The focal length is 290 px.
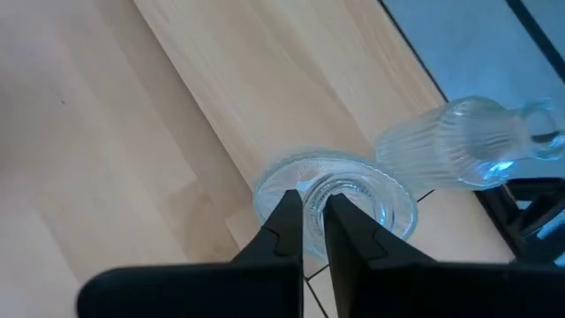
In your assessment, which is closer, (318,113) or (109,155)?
(318,113)

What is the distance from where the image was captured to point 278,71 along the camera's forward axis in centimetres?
25.7

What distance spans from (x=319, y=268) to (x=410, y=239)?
0.10 meters

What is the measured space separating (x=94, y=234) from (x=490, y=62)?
153.1 cm

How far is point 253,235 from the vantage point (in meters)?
0.28

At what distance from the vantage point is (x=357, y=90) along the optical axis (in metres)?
0.26

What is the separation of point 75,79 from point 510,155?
1.210 feet

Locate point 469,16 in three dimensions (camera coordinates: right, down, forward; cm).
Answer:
(82.3, -62.9, 124.9)

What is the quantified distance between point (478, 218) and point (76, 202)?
40.7 centimetres

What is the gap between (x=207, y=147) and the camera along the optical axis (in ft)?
0.94

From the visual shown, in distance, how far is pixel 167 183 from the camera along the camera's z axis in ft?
0.92

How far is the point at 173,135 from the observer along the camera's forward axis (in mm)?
286

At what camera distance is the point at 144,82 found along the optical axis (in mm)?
289

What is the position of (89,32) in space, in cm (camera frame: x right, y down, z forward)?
(-19.5, -12.9, 28.9)

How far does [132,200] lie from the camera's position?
0.28 meters

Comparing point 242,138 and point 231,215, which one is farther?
point 231,215

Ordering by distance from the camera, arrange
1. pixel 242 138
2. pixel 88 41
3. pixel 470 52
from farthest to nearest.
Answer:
pixel 470 52 > pixel 88 41 > pixel 242 138

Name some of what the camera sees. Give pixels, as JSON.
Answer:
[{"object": "clear vase", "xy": [360, 196]}]
